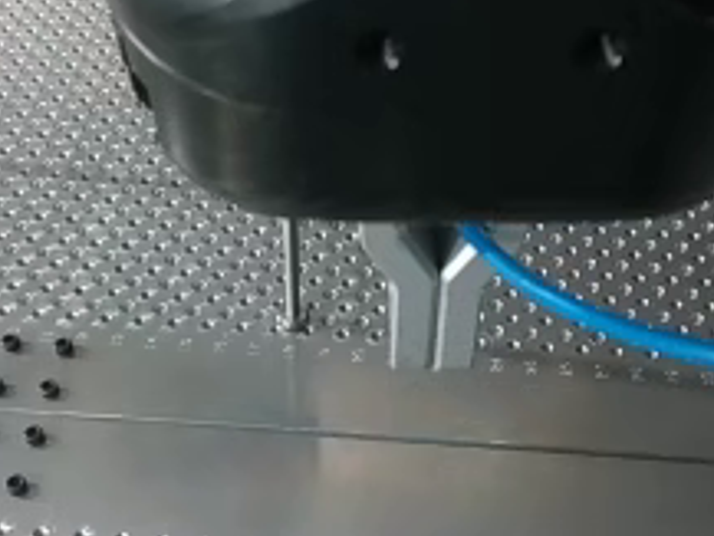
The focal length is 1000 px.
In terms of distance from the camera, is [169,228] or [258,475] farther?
[169,228]

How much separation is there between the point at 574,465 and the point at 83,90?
1.458 ft

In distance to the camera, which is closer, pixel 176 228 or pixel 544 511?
pixel 544 511

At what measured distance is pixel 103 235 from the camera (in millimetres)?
637

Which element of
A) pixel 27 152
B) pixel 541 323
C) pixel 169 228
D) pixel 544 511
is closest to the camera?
pixel 544 511

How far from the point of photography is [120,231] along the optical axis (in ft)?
2.096

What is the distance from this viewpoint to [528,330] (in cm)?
59.3

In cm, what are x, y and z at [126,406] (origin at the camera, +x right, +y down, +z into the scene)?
(-12.6, 7.6, 54.7)

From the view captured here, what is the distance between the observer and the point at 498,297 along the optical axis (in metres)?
0.609

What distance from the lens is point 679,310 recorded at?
1.991 ft

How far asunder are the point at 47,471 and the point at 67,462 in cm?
1.1

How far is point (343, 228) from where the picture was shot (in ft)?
2.123

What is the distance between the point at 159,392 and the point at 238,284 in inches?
3.57

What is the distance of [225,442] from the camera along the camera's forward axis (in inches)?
20.96

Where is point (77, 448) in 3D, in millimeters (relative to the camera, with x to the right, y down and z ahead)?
(-148, 96, 527)

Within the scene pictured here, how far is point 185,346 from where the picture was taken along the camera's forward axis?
22.71 inches

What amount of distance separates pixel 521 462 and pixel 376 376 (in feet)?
0.308

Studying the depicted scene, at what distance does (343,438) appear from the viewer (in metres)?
0.537

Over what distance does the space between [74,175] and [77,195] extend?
0.066ft

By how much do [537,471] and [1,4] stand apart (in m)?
0.568

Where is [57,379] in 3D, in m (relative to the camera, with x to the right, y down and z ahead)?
(-0.167, 0.063, 0.557)

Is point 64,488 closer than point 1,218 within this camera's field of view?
Yes

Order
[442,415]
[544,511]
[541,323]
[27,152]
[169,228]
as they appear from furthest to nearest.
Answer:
[27,152] > [169,228] > [541,323] > [442,415] > [544,511]
